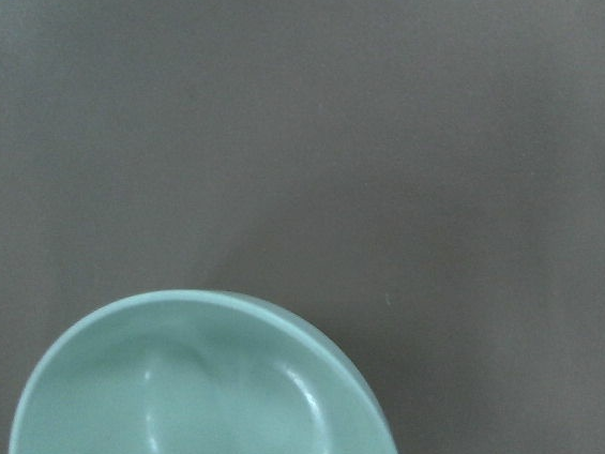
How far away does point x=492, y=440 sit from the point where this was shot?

18.9 centimeters

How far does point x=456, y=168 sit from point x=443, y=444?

10.7 centimeters

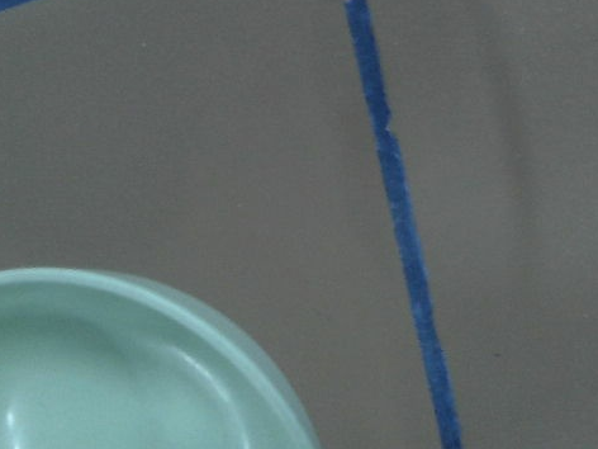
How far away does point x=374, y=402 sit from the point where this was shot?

28.1 centimeters

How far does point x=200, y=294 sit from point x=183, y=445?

10.2 centimeters

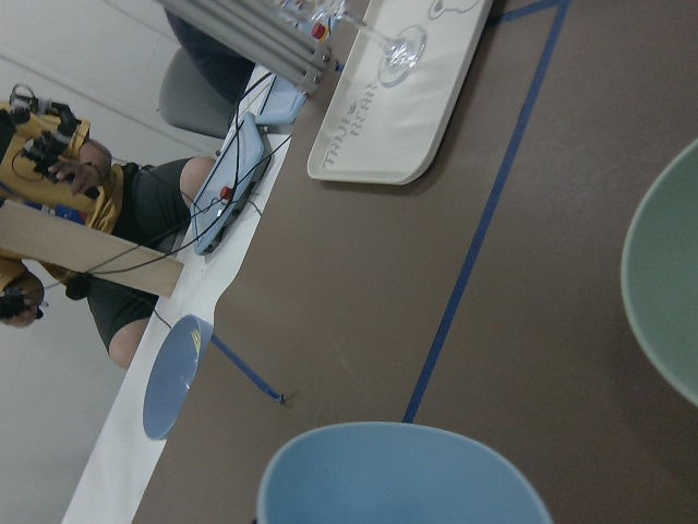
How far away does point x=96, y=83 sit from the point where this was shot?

225.5 centimeters

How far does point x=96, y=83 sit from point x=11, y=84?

32.6 centimeters

